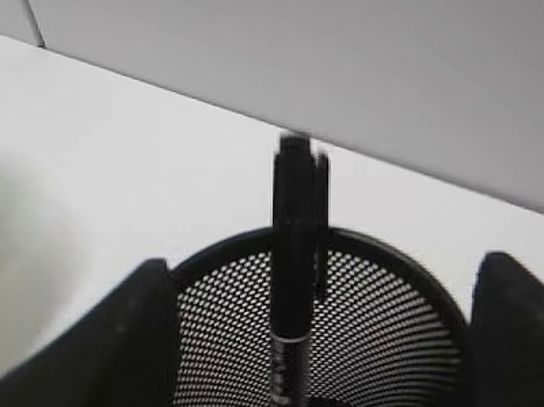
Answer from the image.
Looking through the camera, pixel [376, 12] is about 28 centimeters away.
Of the two, pixel [80, 273] and pixel [311, 101], the farther is pixel [311, 101].
Relative to pixel [459, 219], pixel [25, 139] is further back by 6 centimeters.
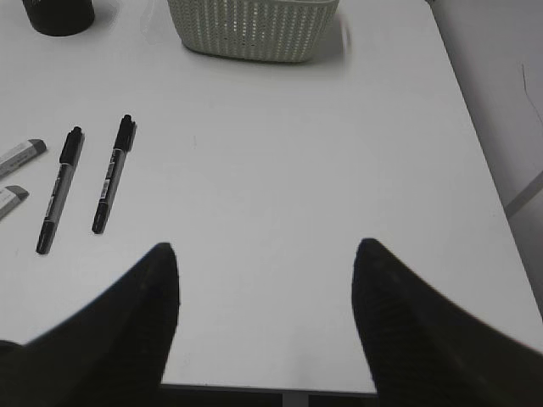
Looking through the camera, pixel [81, 169] is about 40 centimeters away.
Of the two, pixel [469, 176] and pixel [317, 231], the farther is pixel [469, 176].
Relative to pixel [140, 389], pixel [208, 73] is further back by 41 centimeters.
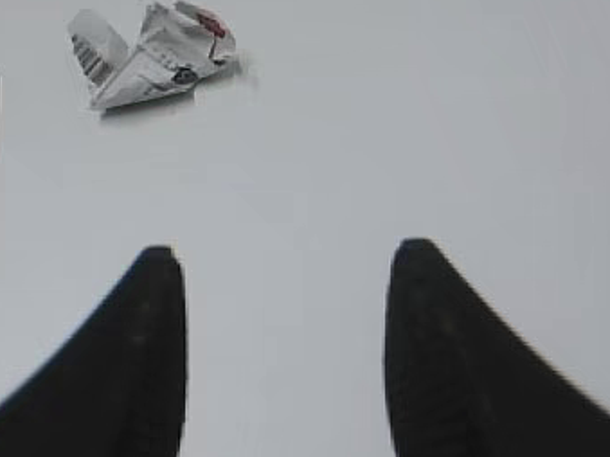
Looking through the camera, pixel [322, 290] is about 37 centimeters away.
Of the two, pixel [288, 342] and pixel [85, 116], the farther is pixel [85, 116].
Relative to pixel [171, 301], pixel [477, 92] is further back by 32 centimeters.
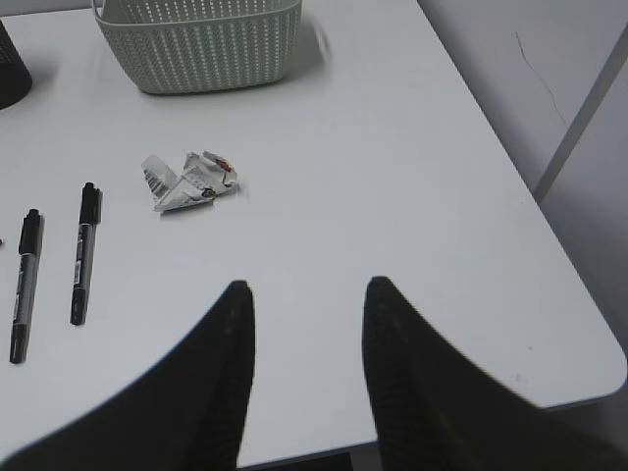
Looking through the camera, pixel [294, 417] is about 32 centimeters away.
Of the two, pixel [501, 24] and pixel [255, 370], the farther is pixel [501, 24].
